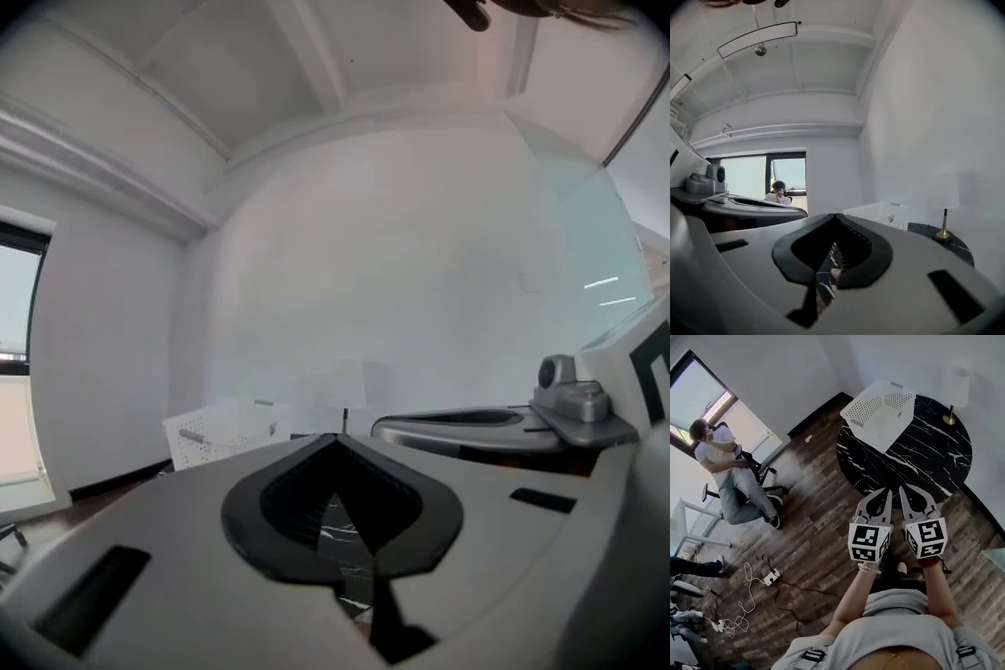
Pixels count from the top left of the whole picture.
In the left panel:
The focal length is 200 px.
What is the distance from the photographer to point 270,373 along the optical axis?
1.002 metres

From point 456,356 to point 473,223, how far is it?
0.626 m

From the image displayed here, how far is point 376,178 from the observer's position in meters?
0.898

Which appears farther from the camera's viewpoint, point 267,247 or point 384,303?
point 267,247

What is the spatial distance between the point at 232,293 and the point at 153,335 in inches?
32.15

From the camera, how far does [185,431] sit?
14.60 inches

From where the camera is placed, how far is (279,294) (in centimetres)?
102.1

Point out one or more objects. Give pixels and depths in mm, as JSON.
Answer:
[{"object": "basket", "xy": [224, 431], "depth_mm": 628}]

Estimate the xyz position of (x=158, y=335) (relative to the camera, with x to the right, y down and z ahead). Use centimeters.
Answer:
(-139.7, 0.4, 124.6)

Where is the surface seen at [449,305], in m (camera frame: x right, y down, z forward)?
(0.480, -0.124, 0.759)

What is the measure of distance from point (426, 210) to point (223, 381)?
4.807ft

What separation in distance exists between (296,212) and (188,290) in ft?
3.324

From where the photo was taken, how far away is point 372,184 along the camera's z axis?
0.903 m

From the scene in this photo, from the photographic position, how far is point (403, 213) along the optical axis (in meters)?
0.842

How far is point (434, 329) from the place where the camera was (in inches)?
30.35

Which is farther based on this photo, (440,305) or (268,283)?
(268,283)

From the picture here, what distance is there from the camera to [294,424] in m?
0.932

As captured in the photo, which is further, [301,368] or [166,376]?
[166,376]
